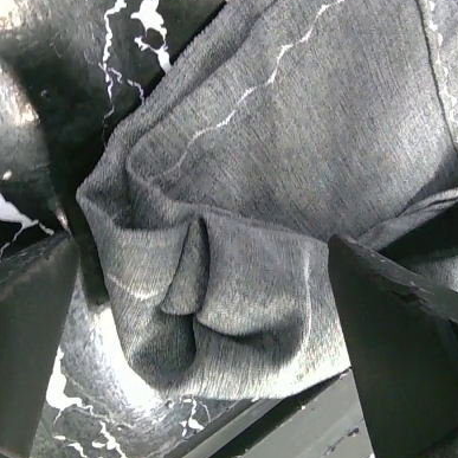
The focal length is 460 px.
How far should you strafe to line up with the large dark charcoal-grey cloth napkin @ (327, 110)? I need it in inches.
The arm's lateral step to align the jaws with the large dark charcoal-grey cloth napkin @ (327, 110) is 2.0in right.

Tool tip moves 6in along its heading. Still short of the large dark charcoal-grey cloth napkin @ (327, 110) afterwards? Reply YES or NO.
NO

